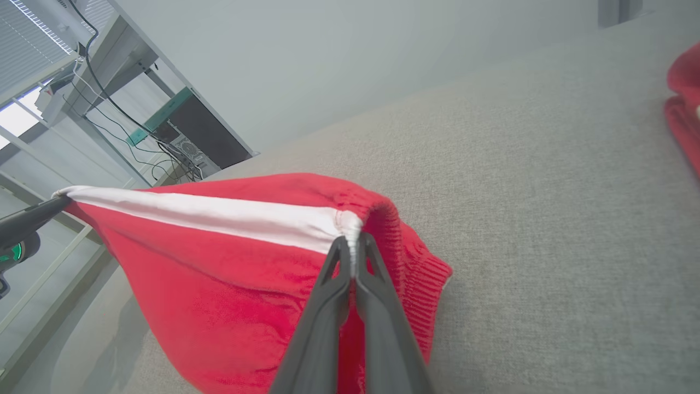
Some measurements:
As far as I can tell, the spot at (577, 220) is 0.14 m from the camera.
Between the spot at (496, 55) and the spot at (619, 266), the greater distance from the camera belongs to the spot at (496, 55).
The spot at (439, 335) has a depth from the camera of 0.14 m.
The range from the camera to the spot at (62, 267) is 1.28 m.
Between the spot at (185, 45) and the spot at (92, 339), the one more in the foreground is the spot at (92, 339).
